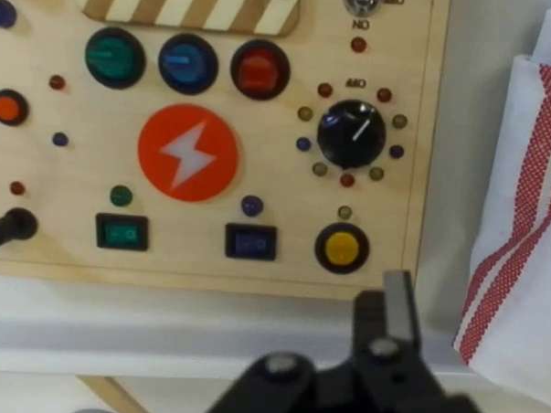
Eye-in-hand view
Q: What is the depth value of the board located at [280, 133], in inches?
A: 10.6 in
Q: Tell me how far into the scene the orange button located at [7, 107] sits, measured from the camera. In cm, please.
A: 27.8 cm
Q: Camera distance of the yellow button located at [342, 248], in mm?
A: 277 mm
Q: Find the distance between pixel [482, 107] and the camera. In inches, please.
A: 11.0 in
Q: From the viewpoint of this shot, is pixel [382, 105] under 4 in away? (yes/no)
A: No
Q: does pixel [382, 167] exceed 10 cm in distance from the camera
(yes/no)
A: Yes
